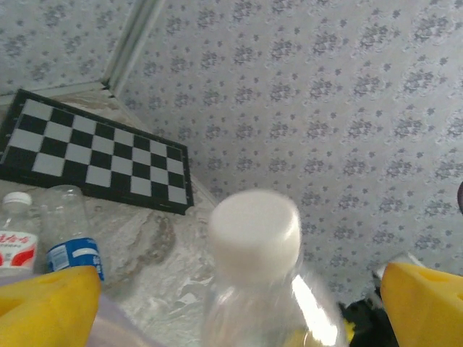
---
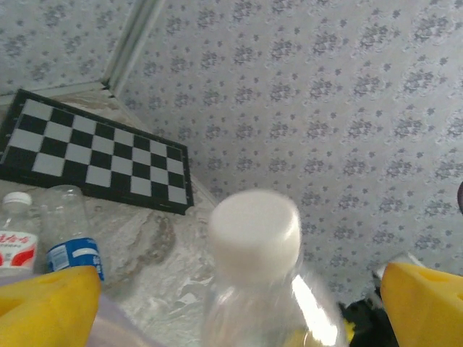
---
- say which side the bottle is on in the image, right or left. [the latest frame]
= left
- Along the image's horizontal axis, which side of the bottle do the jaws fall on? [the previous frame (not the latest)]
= right
